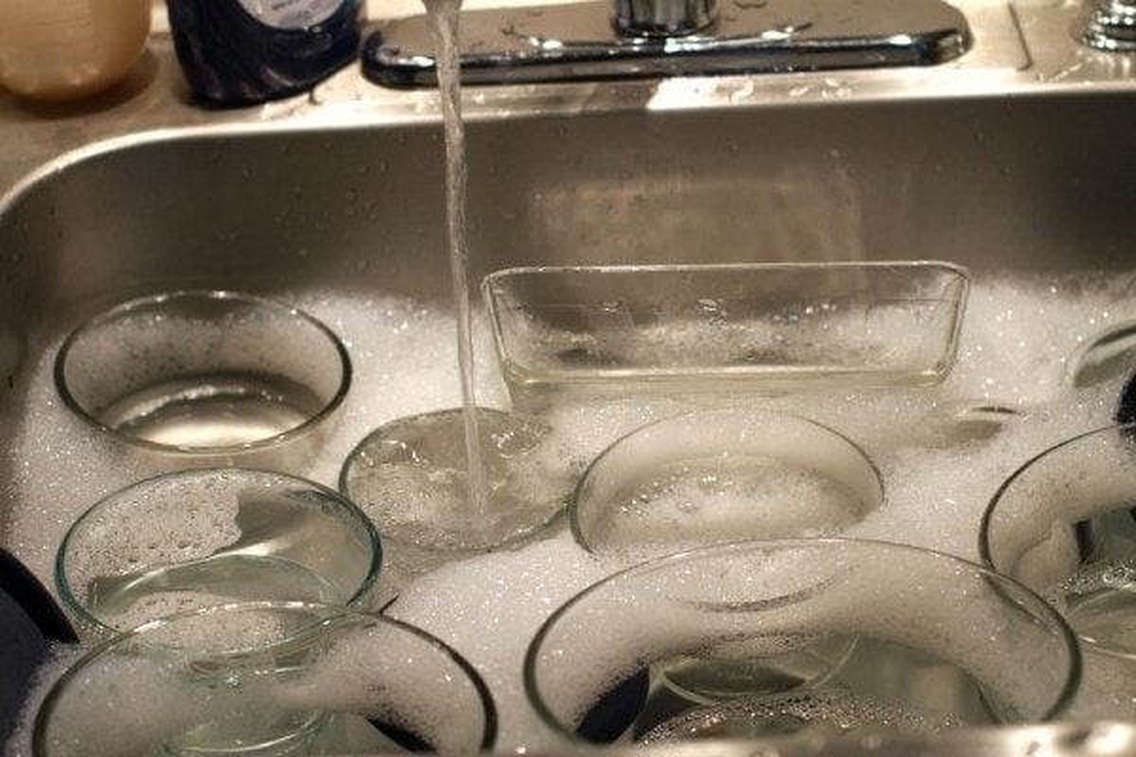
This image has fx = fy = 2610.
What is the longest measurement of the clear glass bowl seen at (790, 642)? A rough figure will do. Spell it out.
seventeen centimetres
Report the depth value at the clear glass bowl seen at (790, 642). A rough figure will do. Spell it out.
eighty-seven centimetres
